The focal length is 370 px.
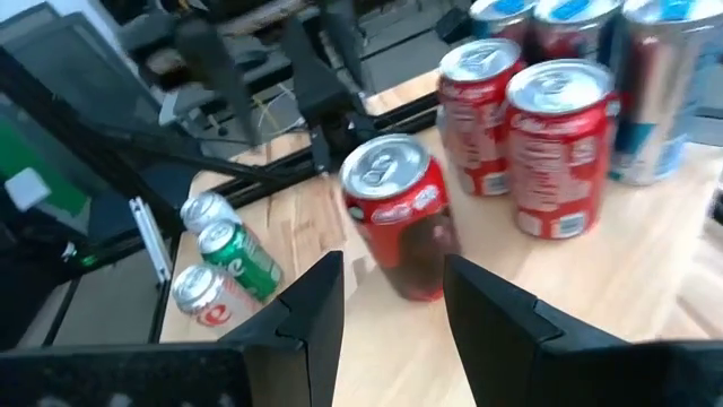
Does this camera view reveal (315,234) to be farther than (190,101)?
No

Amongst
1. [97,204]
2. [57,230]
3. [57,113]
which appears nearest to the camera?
[57,113]

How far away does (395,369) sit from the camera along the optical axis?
0.264 metres

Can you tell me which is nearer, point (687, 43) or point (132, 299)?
point (687, 43)

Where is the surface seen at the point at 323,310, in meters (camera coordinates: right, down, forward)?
(-0.009, 0.020, 0.070)

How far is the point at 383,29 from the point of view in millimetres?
3083

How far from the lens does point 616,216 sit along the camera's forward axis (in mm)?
283

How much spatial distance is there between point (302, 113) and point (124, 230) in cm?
47.5

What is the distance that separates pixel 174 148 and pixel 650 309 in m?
0.653

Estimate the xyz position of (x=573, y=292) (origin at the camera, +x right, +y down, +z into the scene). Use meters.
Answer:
(0.145, 0.063, 0.257)

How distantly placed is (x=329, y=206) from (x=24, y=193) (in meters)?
1.246

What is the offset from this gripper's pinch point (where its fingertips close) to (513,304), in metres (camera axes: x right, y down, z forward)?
(0.018, 0.001, -0.038)

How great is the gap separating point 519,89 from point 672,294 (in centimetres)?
16.7

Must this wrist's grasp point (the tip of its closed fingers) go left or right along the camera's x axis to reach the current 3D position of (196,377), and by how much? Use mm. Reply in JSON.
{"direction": "left", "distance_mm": 27}

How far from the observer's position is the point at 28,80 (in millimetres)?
486

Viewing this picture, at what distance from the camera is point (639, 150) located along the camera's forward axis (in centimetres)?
27.0

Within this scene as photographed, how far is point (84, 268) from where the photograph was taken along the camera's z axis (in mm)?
732

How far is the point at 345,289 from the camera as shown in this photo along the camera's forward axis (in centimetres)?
49.9

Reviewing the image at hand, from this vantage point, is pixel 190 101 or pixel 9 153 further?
pixel 9 153

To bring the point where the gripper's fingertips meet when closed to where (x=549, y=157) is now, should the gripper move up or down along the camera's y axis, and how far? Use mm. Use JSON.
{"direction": "up", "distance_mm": 46}

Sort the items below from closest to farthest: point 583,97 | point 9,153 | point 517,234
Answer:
point 583,97 → point 517,234 → point 9,153

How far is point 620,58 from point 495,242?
156 millimetres

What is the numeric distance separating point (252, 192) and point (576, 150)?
0.596 m

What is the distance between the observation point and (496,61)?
0.256 m

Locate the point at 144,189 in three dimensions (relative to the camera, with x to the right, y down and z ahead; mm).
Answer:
(-392, -24, 634)

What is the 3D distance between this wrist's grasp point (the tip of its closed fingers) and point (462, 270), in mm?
23

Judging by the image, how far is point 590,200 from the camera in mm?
250
